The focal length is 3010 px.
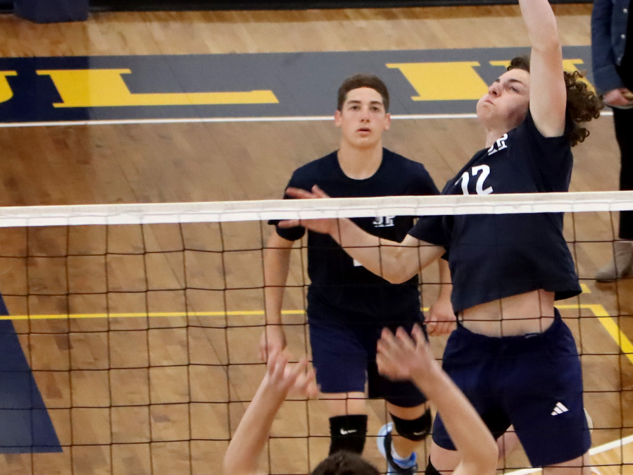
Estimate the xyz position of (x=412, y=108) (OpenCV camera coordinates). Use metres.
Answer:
(0.71, -0.95, 22.23)

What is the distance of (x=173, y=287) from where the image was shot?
16.4 meters

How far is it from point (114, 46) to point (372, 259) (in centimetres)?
1352

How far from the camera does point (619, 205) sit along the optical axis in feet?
33.5

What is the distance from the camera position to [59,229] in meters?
18.0

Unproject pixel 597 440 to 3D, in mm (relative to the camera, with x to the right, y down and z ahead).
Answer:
(1324, 954, 14173)

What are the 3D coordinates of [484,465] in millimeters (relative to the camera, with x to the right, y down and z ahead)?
(445, 605, 7988)

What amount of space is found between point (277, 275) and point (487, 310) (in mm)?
1620

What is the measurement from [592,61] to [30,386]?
169 inches

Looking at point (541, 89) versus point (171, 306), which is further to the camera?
point (171, 306)

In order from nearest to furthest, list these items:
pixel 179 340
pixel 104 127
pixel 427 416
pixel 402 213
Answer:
pixel 402 213, pixel 427 416, pixel 179 340, pixel 104 127

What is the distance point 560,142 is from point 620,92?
19.9 feet

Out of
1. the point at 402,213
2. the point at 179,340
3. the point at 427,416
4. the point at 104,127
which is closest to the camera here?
the point at 402,213

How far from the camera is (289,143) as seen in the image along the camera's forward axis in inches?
819

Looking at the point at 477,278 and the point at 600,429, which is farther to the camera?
the point at 600,429

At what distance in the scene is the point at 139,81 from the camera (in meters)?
23.1

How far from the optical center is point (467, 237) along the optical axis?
35.1 ft

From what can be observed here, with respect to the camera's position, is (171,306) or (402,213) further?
(171,306)

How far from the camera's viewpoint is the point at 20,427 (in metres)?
14.2

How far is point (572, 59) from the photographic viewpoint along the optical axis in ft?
78.3

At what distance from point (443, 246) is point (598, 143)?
9814 millimetres

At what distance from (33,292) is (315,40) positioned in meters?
8.79

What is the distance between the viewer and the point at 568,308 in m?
16.6
